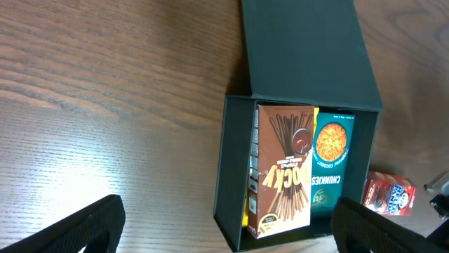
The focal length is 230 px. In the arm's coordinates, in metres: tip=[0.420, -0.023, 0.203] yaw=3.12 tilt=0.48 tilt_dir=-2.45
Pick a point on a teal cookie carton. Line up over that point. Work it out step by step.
Teal cookie carton: at (334, 124)
Going straight down, the gripper lands at: (163, 129)
Offset right in the image ≈ 0.235 m
Offset up in the image ≈ 0.005 m
Image right, in the arm's axes = (cos(yaw), sin(yaw)) = (cos(3.12), sin(3.12)) = (-1.000, 0.022)
Image up, in the arm's axes = (-sin(yaw), cos(yaw)) = (-0.022, -1.000)
Move = offset right · image right + offset up · image up = 0.235 · (-1.000, 0.022) + 0.005 · (-0.022, -1.000) = (-0.235, 0.000) m
Target = tip + move = (0.420, -0.023) + (-0.235, 0.000) = (0.185, -0.023) m
Length of the move = √((-0.235)² + 0.000²) = 0.235 m
Already lined up (within 0.02 m)? 0.235 ≥ 0.02, so no
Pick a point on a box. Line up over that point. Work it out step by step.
Box: at (311, 70)
Going straight down, the gripper lands at: (163, 129)
Offset right in the image ≈ 0.167 m
Offset up in the image ≈ 0.076 m
Image right, in the arm's axes = (cos(yaw), sin(yaw)) = (cos(3.12), sin(3.12)) = (-1.000, 0.022)
Image up, in the arm's axes = (-sin(yaw), cos(yaw)) = (-0.022, -1.000)
Move = offset right · image right + offset up · image up = 0.167 · (-1.000, 0.022) + 0.076 · (-0.022, -1.000) = (-0.169, -0.072) m
Target = tip + move = (0.420, -0.023) + (-0.169, -0.072) = (0.251, -0.095) m
Length of the move = √((-0.169)² + (-0.072)²) = 0.184 m
Already lined up (within 0.02 m)? 0.184 ≥ 0.02, so no
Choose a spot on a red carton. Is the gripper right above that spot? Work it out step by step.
Red carton: at (389, 199)
Going straight down, the gripper lands at: (163, 129)
Offset right in the image ≈ 0.389 m
Offset up in the image ≈ -0.140 m
Image right, in the arm's axes = (cos(yaw), sin(yaw)) = (cos(3.12), sin(3.12)) = (-1.000, 0.022)
Image up, in the arm's axes = (-sin(yaw), cos(yaw)) = (-0.022, -1.000)
Move = offset right · image right + offset up · image up = 0.389 · (-1.000, 0.022) + (-0.140) · (-0.022, -1.000) = (-0.386, 0.149) m
Target = tip + move = (0.420, -0.023) + (-0.386, 0.149) = (0.034, 0.126) m
Length of the move = √((-0.386)² + 0.149²) = 0.414 m
Lined up (within 0.02 m)? 0.414 ≥ 0.02, so no
